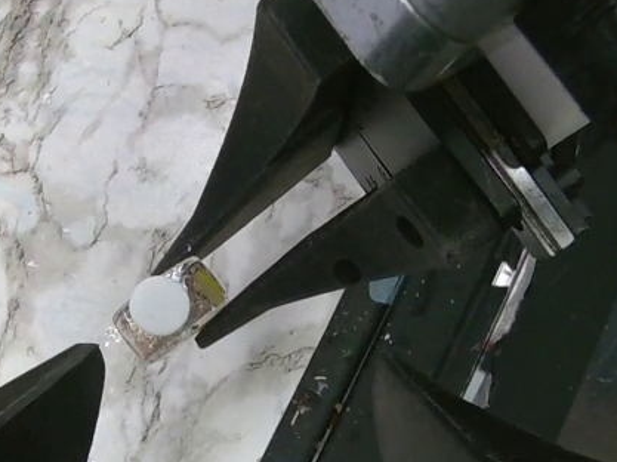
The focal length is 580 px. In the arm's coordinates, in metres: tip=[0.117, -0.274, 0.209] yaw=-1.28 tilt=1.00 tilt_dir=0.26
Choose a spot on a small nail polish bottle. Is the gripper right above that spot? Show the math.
Small nail polish bottle: pixel (169, 308)
Spot straight below the gripper: (233, 367)
Gap right in the picture ≈ -0.016 m
Gap up in the picture ≈ 0.014 m
Picture right, in the arm's axes = (cos(yaw), sin(yaw)) = (cos(-1.28), sin(-1.28)) = (0.287, -0.958)
Picture up, in the arm's axes = (-sin(yaw), cos(yaw)) = (0.958, 0.287)
Move = gap right × picture right + gap up × picture up = -0.016 × (0.287, -0.958) + 0.014 × (0.958, 0.287) = (0.009, 0.019) m
New position = tip + move = (0.117, -0.274) + (0.009, 0.019) = (0.126, -0.255) m
Length of the move = √(0.009² + 0.019²) = 0.021 m
Lined up (within 0.02 m)? 0.021 ≥ 0.02, so no
